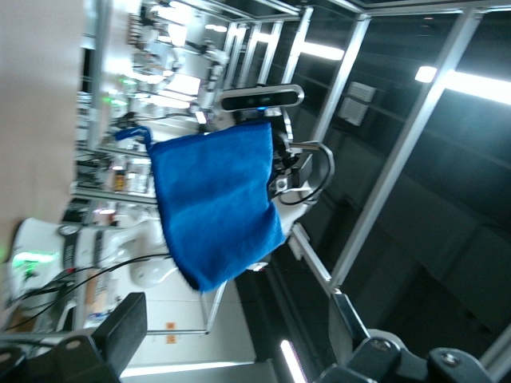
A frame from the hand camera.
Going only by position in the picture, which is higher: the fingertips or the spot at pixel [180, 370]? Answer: the fingertips
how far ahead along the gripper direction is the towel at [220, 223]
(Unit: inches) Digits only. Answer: 6.3
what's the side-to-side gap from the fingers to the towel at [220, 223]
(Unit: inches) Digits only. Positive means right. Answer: -1.1
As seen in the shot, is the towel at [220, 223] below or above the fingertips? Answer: above
